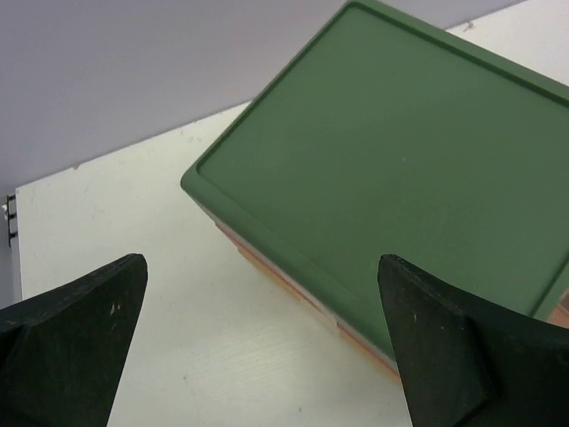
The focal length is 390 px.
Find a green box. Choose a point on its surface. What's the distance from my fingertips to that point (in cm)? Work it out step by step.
Where the fingertips would meet: at (260, 262), depth ≈ 14.9 cm
Green box: at (401, 174), depth ≈ 22.1 cm
Forward = object depth − fingertip depth = 22.1 − 14.9 = 7.2 cm
Right of the fingertips ≈ 7.7 cm
Down from the fingertips ≈ -4.2 cm
Distance = √(forward² + right² + down²) = √(7.2² + 7.7² + (-4.2)²) = 11.3 cm
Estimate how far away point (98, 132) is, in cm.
47.7
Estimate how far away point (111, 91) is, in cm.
42.9
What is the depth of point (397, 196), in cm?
21.6
